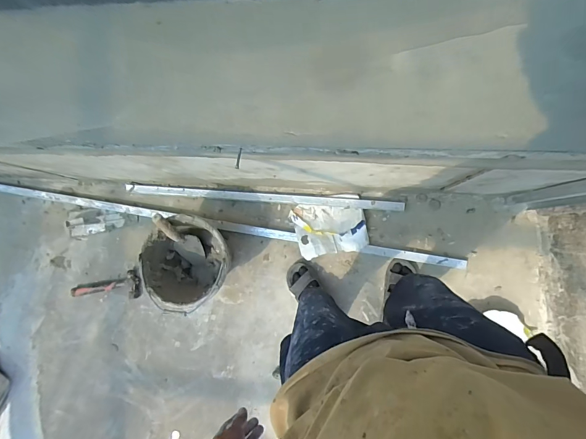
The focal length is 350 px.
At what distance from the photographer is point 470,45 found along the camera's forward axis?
43.7 cm

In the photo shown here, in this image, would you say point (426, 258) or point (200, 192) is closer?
point (426, 258)

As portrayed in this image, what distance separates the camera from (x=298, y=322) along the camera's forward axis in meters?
0.697

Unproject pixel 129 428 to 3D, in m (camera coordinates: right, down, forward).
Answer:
(-0.616, 0.786, 1.306)

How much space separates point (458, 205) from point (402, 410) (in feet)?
3.331

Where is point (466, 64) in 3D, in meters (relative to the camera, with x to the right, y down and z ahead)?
(0.223, -0.199, 0.441)

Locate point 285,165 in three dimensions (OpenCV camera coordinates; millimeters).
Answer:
(-19, -135, 866)

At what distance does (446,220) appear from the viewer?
115.2 cm

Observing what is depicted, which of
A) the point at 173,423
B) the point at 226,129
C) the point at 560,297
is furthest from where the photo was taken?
the point at 173,423

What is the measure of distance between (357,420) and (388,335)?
0.615 feet

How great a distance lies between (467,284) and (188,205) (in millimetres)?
1011

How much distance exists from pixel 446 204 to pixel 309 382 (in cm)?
89.6

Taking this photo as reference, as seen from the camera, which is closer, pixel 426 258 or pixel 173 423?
pixel 426 258

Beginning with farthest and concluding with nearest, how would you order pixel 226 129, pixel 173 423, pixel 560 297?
1. pixel 173 423
2. pixel 560 297
3. pixel 226 129

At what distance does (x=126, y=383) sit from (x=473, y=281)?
1.307 metres

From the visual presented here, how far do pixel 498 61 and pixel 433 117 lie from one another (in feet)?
0.333

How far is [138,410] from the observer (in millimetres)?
1294

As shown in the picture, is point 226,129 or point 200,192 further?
point 200,192

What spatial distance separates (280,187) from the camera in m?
1.235

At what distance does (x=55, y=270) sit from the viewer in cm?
133.0

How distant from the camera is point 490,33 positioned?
0.430m

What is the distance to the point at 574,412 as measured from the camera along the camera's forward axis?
0.909ft

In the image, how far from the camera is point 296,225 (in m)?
1.207
